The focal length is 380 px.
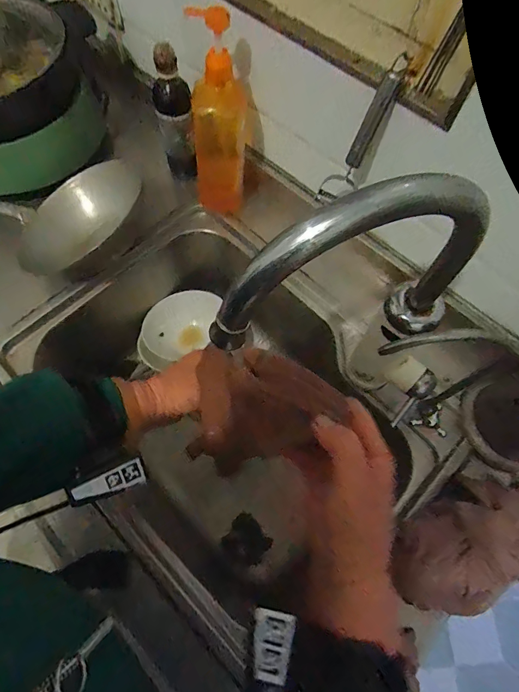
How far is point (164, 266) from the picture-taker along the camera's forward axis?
0.71 m

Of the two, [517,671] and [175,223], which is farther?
[517,671]

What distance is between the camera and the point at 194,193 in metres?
0.68

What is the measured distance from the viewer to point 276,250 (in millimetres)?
208

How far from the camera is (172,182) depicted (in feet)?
2.24

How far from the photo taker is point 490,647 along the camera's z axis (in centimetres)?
137.3

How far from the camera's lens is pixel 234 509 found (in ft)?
2.26

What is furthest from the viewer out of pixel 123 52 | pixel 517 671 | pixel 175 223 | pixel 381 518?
pixel 517 671

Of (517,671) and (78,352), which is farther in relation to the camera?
(517,671)

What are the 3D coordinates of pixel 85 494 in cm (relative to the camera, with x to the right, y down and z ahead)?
(-15.7, 13.4, 34.1)

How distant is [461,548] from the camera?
0.42 meters

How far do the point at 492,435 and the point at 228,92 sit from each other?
58.1 centimetres

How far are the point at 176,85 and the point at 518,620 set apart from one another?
1.96 meters

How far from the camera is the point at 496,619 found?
1430 millimetres

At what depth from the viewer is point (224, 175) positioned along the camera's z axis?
647 mm

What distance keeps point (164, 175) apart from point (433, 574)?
27.96 inches

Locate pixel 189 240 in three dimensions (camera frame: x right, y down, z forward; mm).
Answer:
(-128, -194, 693)

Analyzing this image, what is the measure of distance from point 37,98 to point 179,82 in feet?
0.96

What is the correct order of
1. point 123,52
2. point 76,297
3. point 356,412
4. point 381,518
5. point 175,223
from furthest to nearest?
point 123,52 > point 175,223 > point 76,297 > point 356,412 > point 381,518

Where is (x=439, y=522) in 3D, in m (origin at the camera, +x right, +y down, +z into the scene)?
(0.207, 0.204, 0.435)

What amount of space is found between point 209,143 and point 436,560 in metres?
0.66

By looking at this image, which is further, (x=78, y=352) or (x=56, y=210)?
(x=78, y=352)

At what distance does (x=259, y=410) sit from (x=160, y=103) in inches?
21.10
